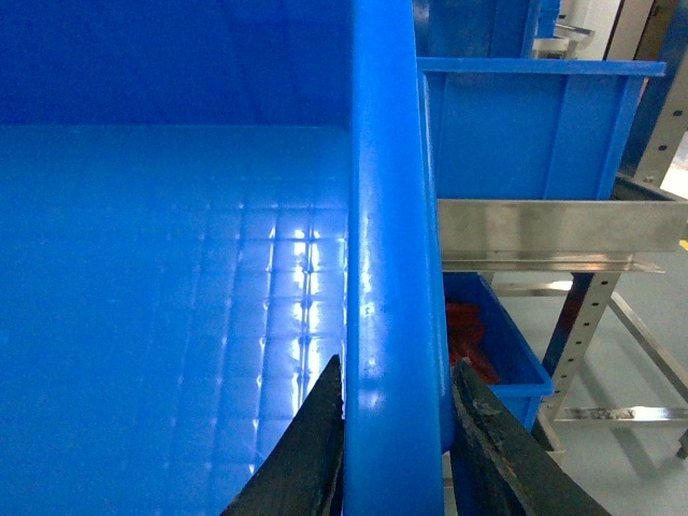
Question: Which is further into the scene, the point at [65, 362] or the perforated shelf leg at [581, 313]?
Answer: The perforated shelf leg at [581, 313]

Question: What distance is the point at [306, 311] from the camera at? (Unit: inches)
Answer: Roughly 9.3 in

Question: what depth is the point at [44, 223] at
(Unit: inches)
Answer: Roughly 10.4 in

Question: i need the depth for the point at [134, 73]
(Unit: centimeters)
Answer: Roughly 26.1 cm

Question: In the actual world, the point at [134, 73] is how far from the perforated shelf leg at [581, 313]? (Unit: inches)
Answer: Roughly 33.4 in

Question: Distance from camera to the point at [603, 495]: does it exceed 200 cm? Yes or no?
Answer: No

